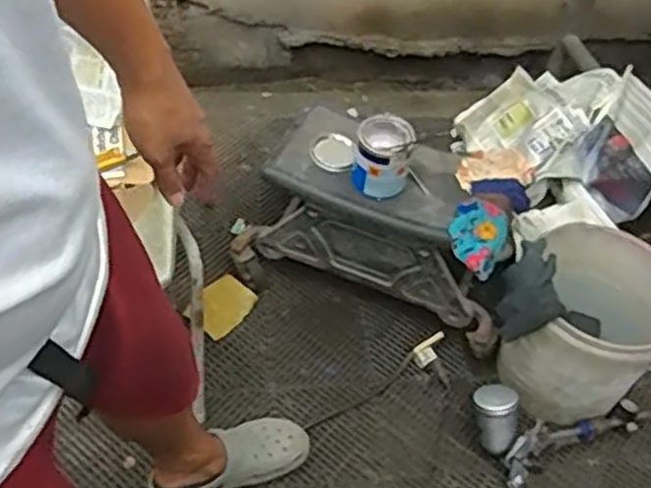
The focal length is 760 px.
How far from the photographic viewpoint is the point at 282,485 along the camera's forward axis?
1360 mm

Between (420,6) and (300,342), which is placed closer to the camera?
(300,342)

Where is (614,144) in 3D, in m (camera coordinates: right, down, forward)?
(0.667, -0.231, 1.735)

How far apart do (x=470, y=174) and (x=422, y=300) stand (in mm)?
264

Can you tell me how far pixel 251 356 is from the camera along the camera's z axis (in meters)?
1.538

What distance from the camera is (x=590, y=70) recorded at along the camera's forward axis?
1921 millimetres

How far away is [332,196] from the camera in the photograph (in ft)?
4.677

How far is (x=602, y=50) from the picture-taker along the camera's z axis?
2287 mm

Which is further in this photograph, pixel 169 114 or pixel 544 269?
pixel 544 269

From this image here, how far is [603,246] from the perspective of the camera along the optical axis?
1.401 metres

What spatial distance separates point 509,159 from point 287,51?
1002mm

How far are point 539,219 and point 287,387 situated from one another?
71.3cm

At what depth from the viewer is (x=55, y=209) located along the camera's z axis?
1.354ft

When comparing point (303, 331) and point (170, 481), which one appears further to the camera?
point (303, 331)

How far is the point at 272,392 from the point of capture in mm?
1482

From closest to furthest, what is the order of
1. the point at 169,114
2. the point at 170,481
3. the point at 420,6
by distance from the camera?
1. the point at 169,114
2. the point at 170,481
3. the point at 420,6

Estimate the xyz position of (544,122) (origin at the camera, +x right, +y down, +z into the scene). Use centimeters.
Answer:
(50.7, -28.2, 174.2)

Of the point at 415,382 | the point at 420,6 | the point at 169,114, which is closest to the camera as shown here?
the point at 169,114

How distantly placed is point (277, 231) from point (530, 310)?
540mm

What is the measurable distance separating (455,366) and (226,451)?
0.510m

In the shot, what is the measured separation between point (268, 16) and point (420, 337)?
3.597ft

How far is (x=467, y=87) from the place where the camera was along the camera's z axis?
2315 mm

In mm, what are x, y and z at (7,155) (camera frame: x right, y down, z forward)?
(-154, -43, 367)
